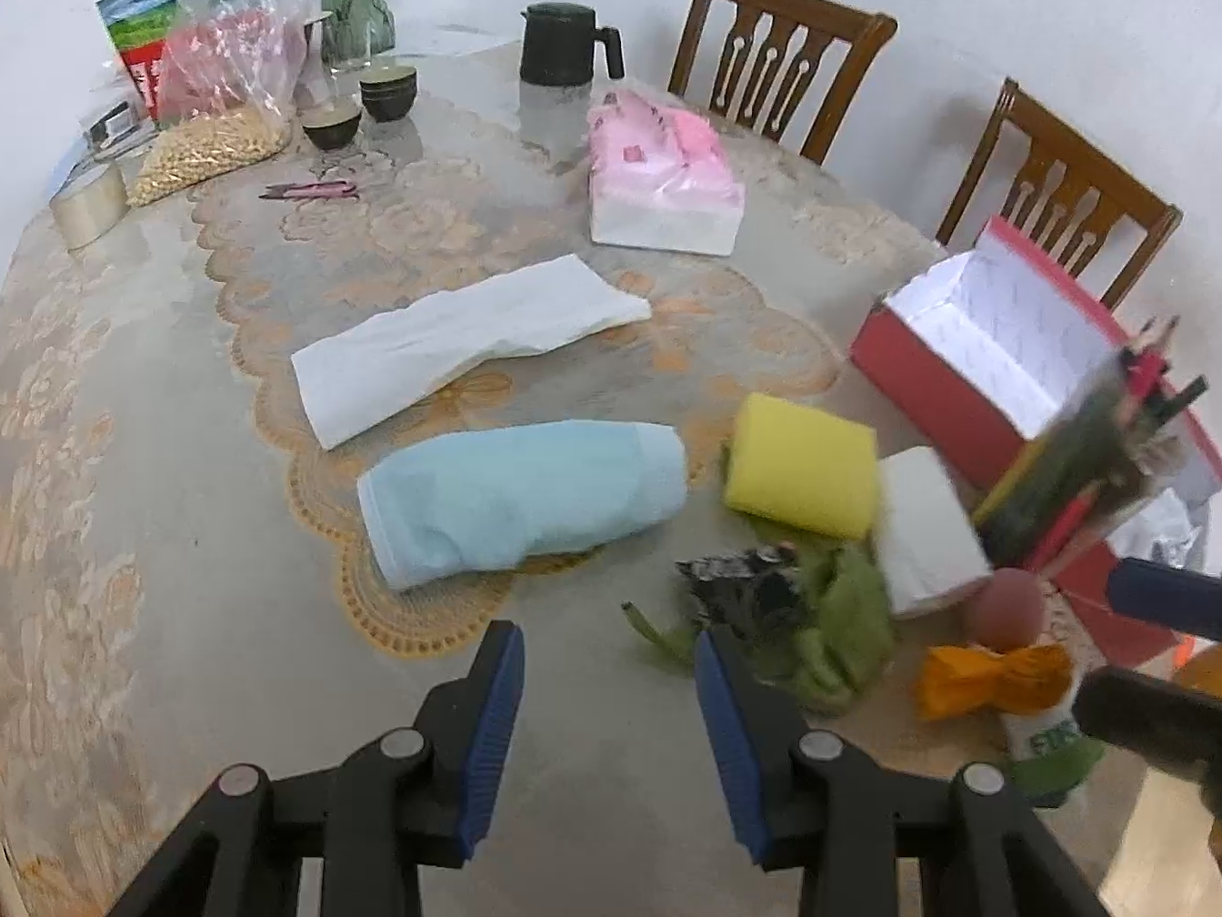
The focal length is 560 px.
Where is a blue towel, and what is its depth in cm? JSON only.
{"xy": [454, 503], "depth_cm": 20.7}
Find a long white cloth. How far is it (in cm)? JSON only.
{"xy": [357, 376], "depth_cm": 25.2}
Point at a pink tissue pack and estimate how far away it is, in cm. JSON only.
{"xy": [661, 187], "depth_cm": 30.9}
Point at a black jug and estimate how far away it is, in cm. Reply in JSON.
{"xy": [560, 35], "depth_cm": 48.7}
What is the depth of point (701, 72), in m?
0.901
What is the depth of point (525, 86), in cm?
53.8
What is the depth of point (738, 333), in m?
0.315
